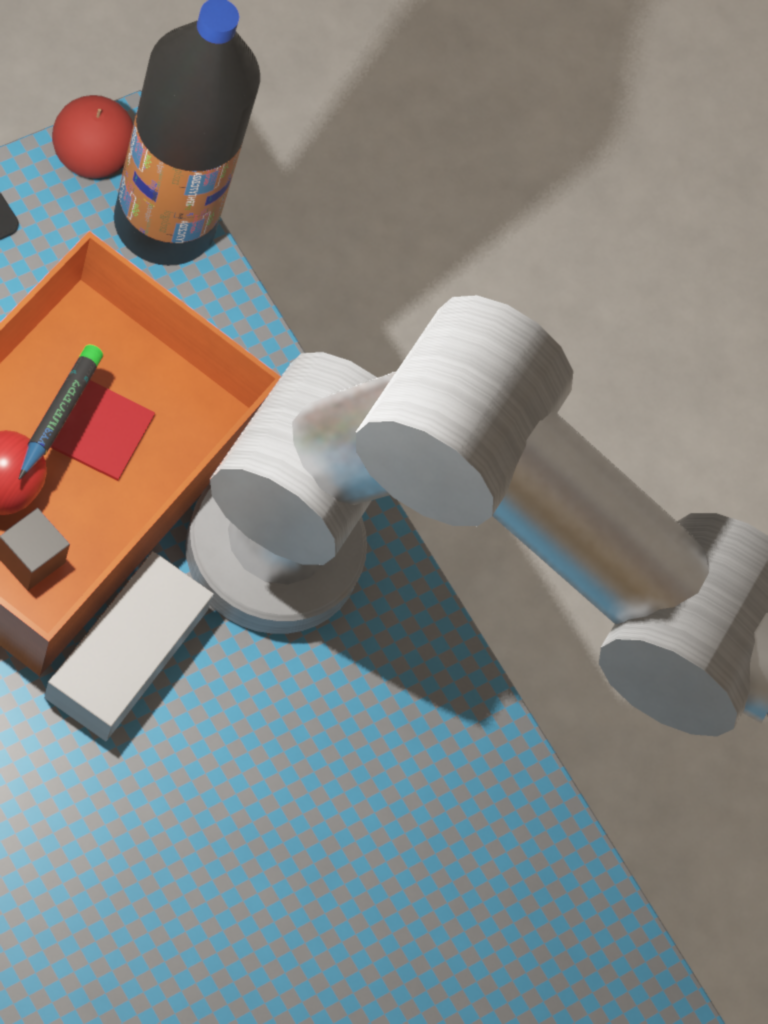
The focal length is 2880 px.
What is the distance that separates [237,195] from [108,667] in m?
1.053

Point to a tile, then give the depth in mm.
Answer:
(103, 430), 2340 mm

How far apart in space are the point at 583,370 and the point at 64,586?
3.361 ft

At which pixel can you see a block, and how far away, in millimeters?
(33,549), 2247 millimeters

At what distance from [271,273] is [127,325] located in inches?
29.93

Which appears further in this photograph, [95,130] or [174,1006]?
[95,130]

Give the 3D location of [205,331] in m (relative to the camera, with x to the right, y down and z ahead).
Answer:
(-0.145, -0.146, 2.329)

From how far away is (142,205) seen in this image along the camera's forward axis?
7.717 feet

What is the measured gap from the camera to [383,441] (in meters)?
1.968

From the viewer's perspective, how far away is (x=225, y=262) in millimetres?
2436

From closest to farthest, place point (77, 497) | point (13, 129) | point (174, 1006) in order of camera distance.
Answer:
point (174, 1006), point (77, 497), point (13, 129)

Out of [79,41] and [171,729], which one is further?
[79,41]

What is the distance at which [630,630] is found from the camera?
2018 millimetres

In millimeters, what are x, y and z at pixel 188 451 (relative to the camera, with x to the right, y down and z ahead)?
(-160, -49, 2353)

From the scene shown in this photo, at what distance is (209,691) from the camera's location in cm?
227.4

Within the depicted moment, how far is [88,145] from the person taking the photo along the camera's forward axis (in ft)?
7.841

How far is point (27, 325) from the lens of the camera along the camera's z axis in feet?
7.696

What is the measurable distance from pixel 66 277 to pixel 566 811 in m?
0.594

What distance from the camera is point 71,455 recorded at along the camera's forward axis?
7.627 ft
